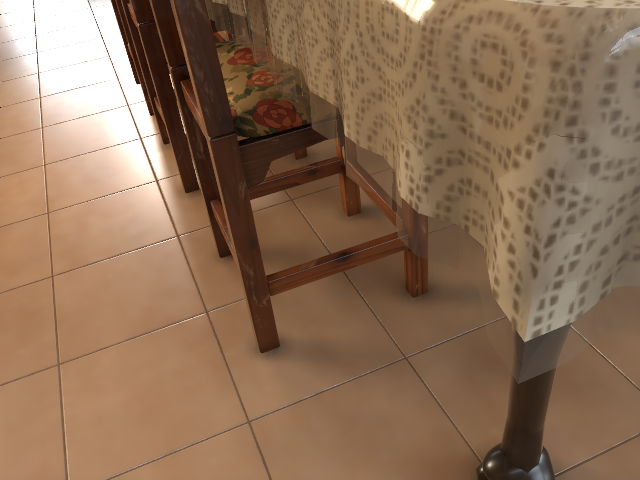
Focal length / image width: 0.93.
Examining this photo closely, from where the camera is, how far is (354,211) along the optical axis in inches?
62.67

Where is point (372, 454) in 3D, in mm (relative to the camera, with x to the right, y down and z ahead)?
(90, 369, 1033)

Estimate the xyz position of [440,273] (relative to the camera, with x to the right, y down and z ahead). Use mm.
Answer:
(277, 77, 1381)

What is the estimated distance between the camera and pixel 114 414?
116.4 centimetres

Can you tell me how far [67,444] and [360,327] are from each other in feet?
2.003

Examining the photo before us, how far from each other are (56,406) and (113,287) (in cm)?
35.2

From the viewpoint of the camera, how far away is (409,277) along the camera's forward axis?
51.12 inches

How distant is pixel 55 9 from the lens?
145.36 inches

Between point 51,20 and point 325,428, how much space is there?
3308mm

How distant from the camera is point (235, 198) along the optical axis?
101.8 centimetres

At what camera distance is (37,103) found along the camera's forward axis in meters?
2.494

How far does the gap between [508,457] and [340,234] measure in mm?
753

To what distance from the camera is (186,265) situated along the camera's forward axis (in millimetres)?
1512

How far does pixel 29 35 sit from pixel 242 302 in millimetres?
2710

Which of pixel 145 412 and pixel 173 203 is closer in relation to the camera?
pixel 145 412

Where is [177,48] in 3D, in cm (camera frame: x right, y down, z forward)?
(-28.5, -38.3, 119.9)

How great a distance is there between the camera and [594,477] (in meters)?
0.956

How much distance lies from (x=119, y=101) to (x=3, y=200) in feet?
2.330

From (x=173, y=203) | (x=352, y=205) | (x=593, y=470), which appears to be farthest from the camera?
(x=173, y=203)

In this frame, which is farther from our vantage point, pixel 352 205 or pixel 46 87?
pixel 46 87

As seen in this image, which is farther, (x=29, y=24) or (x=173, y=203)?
(x=29, y=24)

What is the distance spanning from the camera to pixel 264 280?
113.9cm

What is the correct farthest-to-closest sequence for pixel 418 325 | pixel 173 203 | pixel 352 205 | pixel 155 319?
pixel 173 203 → pixel 352 205 → pixel 155 319 → pixel 418 325
